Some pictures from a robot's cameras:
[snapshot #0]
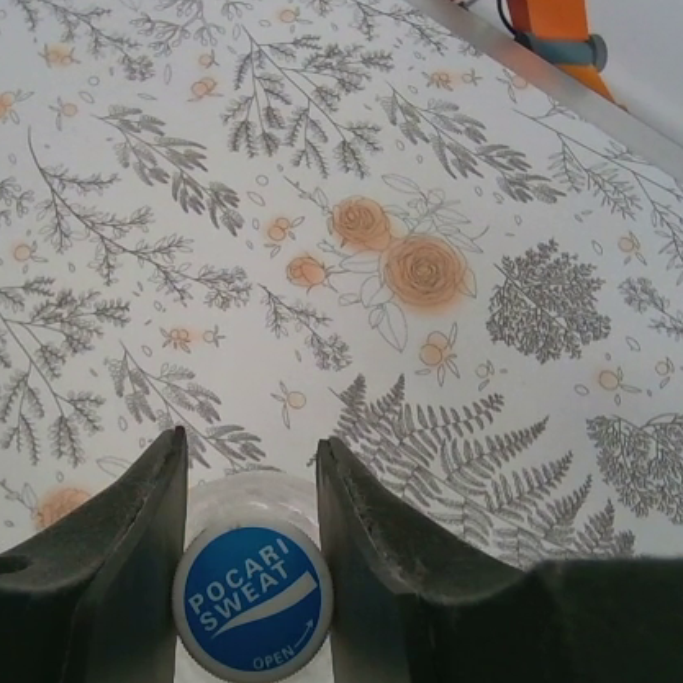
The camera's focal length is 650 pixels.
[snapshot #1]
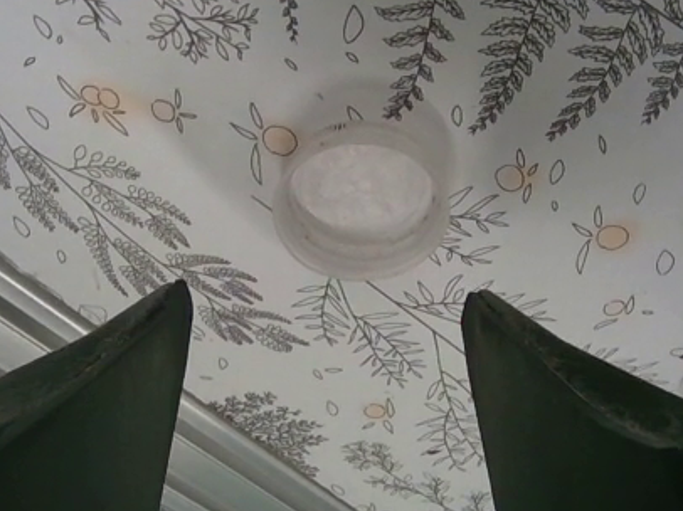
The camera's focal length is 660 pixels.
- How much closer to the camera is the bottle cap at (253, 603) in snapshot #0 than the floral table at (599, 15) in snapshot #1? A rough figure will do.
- 3 centimetres.
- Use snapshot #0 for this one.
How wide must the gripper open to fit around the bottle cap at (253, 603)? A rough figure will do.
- Around 3 centimetres.
